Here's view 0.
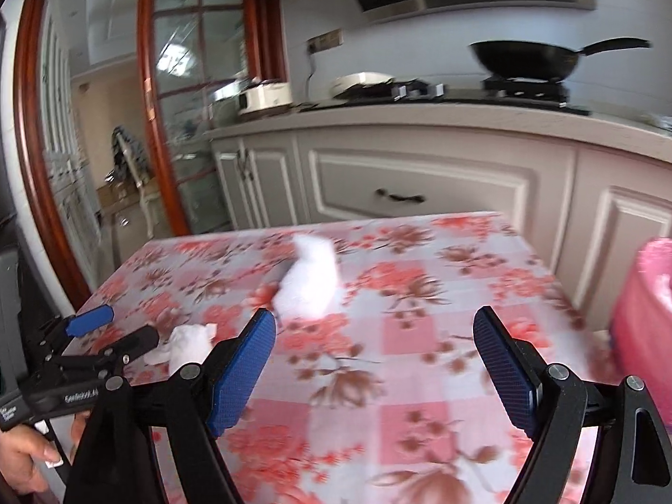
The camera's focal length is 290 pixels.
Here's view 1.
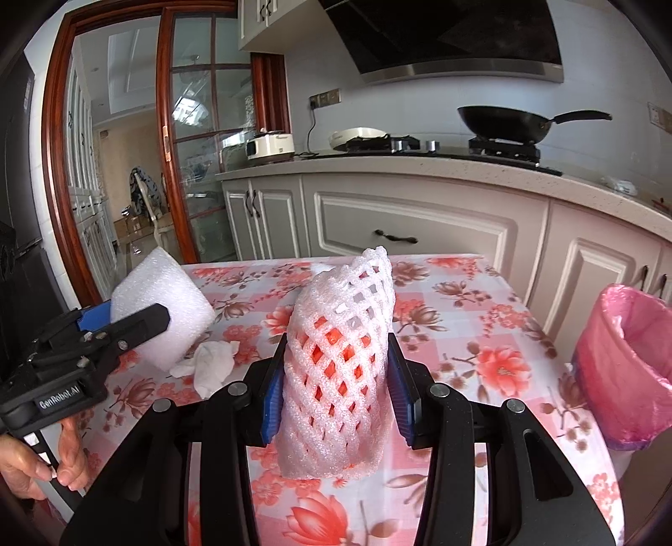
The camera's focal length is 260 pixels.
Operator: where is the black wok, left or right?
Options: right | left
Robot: right
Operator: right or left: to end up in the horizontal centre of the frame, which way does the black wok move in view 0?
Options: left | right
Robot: left
